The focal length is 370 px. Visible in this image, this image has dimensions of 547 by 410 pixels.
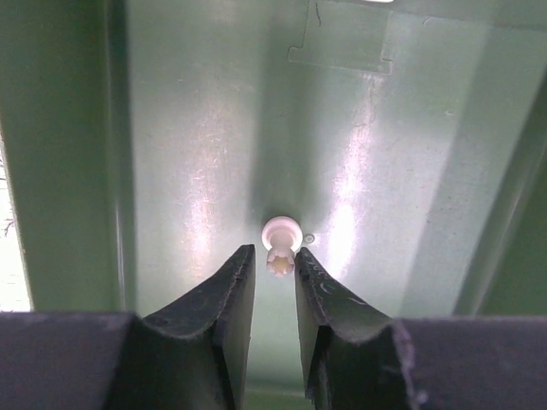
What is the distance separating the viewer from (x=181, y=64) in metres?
0.142

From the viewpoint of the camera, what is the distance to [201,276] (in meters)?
0.178

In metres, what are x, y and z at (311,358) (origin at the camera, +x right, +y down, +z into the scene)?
(0.009, 0.035, 0.084)

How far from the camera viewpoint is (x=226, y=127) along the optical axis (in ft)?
0.494

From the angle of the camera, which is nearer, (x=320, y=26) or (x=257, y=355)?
(x=320, y=26)

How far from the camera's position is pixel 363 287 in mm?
177

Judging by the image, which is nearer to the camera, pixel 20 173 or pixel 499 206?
pixel 20 173

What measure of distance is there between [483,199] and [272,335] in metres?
0.120

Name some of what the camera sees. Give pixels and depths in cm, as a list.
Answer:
- tray floor [193, 117]: 14.9 cm

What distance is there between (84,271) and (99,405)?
5.19 inches

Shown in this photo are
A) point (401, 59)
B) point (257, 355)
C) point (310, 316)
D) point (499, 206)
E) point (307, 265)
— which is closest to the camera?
point (310, 316)

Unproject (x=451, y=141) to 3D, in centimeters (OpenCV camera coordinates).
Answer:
(7.3, -2.6, 15.0)

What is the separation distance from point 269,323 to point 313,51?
128mm

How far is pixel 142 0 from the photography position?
134 mm

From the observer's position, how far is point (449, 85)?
0.141 metres

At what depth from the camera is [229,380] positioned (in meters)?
0.078

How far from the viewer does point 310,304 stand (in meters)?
0.089

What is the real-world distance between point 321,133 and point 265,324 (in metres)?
0.100
